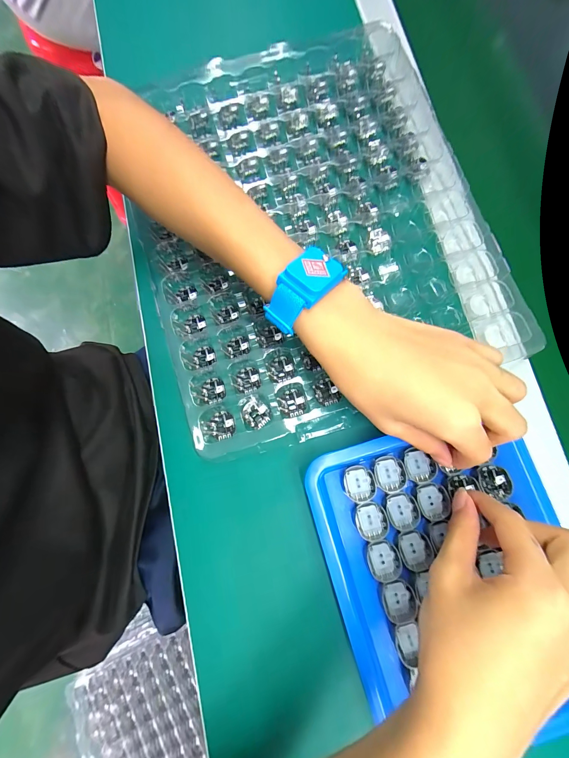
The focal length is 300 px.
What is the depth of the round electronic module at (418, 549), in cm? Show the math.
Opposite edges: (416, 531), (416, 573)
Physical size: about 3.3 cm
Size in pixels = 573 - 531 = 42 px
Distance = focal length * physical size / size in pixels = 300 * 3.3 / 42 = 23.6 cm
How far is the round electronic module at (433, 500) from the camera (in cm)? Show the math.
Opposite edges: (432, 483), (432, 523)
Physical size: about 3.2 cm
Size in pixels = 523 - 483 = 40 px
Distance = focal length * physical size / size in pixels = 300 * 3.2 / 40 = 24.0 cm
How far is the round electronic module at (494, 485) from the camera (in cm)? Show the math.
Opposite edges: (494, 464), (494, 498)
Physical size: about 2.7 cm
Size in pixels = 498 - 464 = 34 px
Distance = focal length * physical size / size in pixels = 300 * 2.7 / 34 = 23.8 cm
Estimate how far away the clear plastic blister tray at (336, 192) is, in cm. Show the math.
Opposite edges: (209, 62), (350, 425)
Physical size: about 36.2 cm
Size in pixels = sqrt((350 - 209)^2 + (425 - 62)^2) = 389 px
Distance = focal length * physical size / size in pixels = 300 * 36.2 / 389 = 27.9 cm
